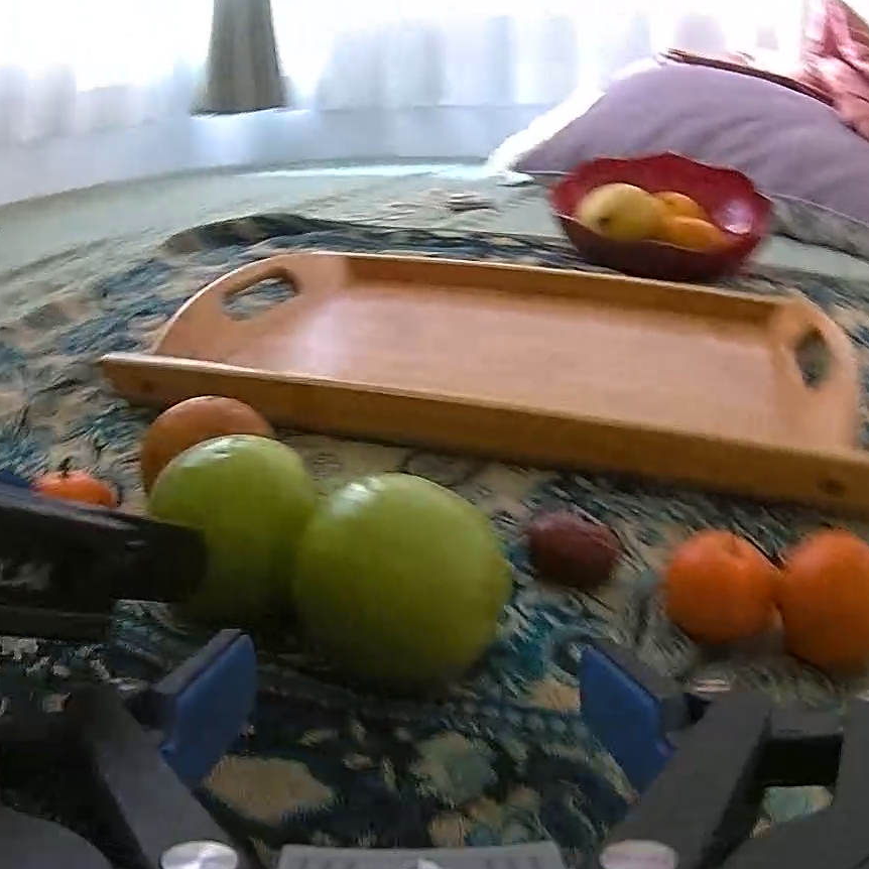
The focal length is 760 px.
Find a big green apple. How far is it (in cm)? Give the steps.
Location: (400, 584)
Edges: (297, 549), (502, 612)
Apparent size = sqrt((502 - 297)^2 + (612 - 549)^2) = 214 px
Actual size: about 5.4 cm
Distance = focal length * actual size / apparent size = 760 * 5.4 / 214 = 19.2 cm
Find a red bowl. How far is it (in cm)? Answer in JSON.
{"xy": [725, 192], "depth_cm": 67.4}
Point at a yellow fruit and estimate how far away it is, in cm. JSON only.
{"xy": [619, 210], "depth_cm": 61.8}
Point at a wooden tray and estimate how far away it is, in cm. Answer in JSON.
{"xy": [523, 365], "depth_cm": 39.2}
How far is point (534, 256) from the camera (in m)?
0.632
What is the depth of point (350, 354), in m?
0.408
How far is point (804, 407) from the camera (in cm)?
32.6
